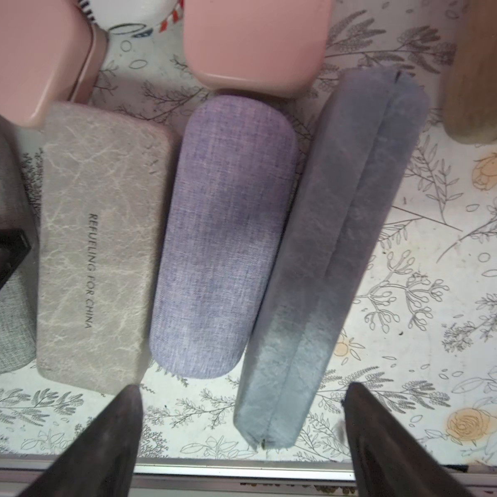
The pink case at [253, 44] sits 15.2 centimeters from the gripper's fingertips.
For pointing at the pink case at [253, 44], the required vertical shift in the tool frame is up.
